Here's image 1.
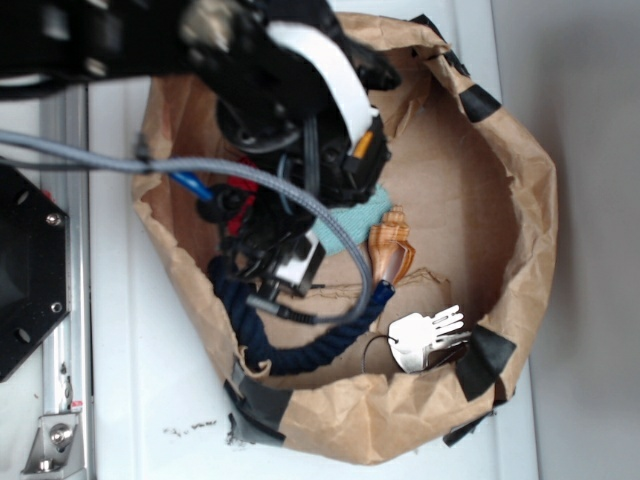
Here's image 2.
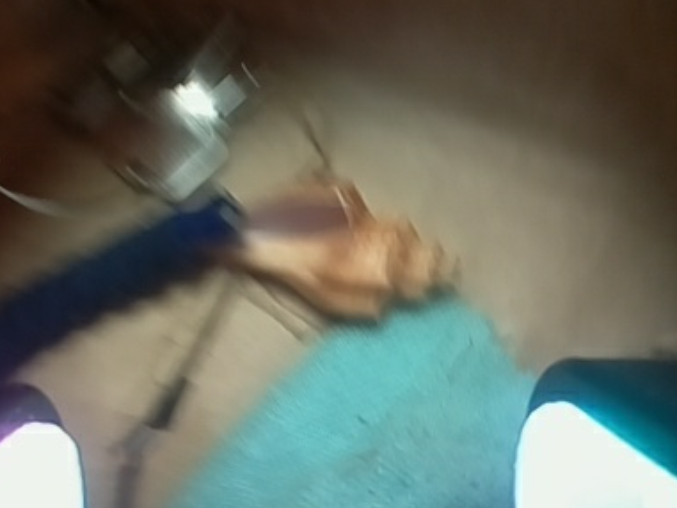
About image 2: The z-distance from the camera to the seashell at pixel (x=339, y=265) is 15 cm.
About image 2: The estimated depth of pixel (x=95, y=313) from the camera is 16 cm.
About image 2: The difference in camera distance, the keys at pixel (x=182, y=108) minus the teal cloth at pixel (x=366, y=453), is 5 cm.
